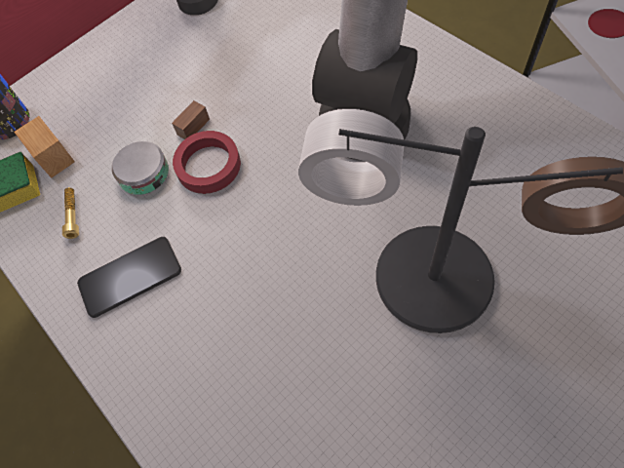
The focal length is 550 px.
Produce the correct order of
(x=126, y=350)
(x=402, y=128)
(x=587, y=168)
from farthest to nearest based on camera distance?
(x=402, y=128)
(x=126, y=350)
(x=587, y=168)

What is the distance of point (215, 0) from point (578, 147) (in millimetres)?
685

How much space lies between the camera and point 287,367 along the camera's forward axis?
2.348 feet

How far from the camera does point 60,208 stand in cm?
86.1

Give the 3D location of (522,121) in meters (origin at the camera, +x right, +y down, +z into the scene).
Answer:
(0.319, -0.171, 0.867)

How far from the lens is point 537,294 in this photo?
73.7 cm

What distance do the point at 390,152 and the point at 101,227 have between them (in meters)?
0.502

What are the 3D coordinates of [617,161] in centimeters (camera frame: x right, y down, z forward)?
(27.5, -6.6, 52.2)

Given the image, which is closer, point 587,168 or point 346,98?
point 587,168

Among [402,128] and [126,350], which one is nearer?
[126,350]

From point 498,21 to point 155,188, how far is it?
1.741 metres

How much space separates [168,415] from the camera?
0.697m

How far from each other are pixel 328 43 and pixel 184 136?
0.937 feet

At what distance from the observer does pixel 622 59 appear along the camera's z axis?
1385mm

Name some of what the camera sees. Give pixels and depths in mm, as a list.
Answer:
- can [139, 168]: 841 mm

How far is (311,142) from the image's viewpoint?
1.818 feet

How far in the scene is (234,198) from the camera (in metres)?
0.843

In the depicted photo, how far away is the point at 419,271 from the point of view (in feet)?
2.459
